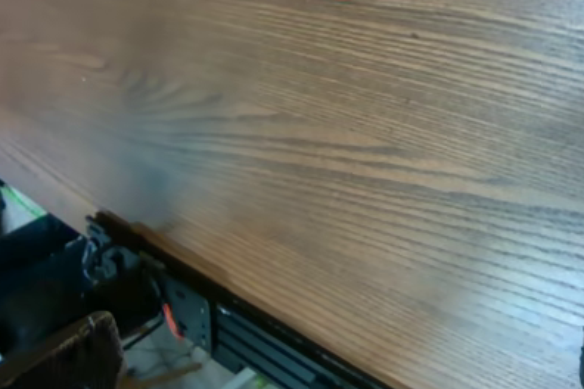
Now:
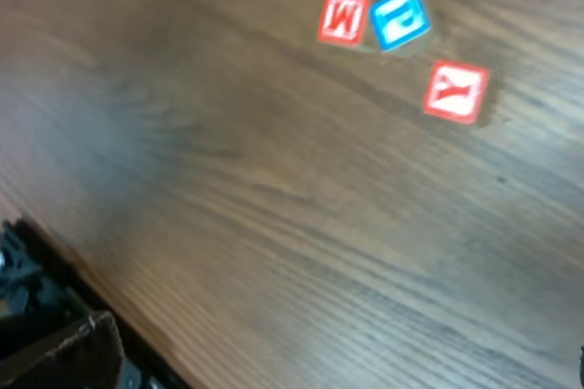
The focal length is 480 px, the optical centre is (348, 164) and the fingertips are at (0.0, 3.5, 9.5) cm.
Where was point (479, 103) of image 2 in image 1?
out of view
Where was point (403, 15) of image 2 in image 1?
out of view
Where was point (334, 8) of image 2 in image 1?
out of view
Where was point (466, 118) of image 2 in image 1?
out of view
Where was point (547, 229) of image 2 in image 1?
[463, 64]
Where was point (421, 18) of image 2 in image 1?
out of view
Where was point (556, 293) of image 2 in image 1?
[488, 122]
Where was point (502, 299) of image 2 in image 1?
[447, 144]
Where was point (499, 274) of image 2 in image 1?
[437, 121]
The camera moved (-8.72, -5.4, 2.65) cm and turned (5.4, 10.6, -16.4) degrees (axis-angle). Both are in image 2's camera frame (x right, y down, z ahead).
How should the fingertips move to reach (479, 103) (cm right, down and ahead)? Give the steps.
Match in image 1: out of view, so can't triangulate
Depth by eye ≈ 28.3 cm
Right of the camera = (x − centre x) × depth ÷ focal length = (479 − 348) × 28.3 ÷ 480 = 7.7 cm
Down from the camera = (y − centre y) × depth ÷ focal length = (103 − 164) × 28.3 ÷ 480 = -3.6 cm
Offset = (right, down, depth) − fingertips = (7.7, -3.6, 28.3) − (0.0, 3.5, 9.5) = (7.7, -7.1, 18.8) cm
Between the fingers? no
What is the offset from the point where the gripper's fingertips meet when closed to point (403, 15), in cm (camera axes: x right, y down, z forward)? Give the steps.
Match in image 1: out of view, so can't triangulate
Depth by eye ≈ 27.2 cm
Right of the camera = (x − centre x) × depth ÷ focal length = (403 − 348) × 27.2 ÷ 480 = 3.1 cm
Down from the camera = (y − centre y) × depth ÷ focal length = (15 − 164) × 27.2 ÷ 480 = -8.4 cm
Offset = (right, down, depth) − fingertips = (3.1, -8.4, 27.2) − (0.0, 3.5, 9.5) = (3.1, -11.9, 17.7) cm
Between the fingers? no
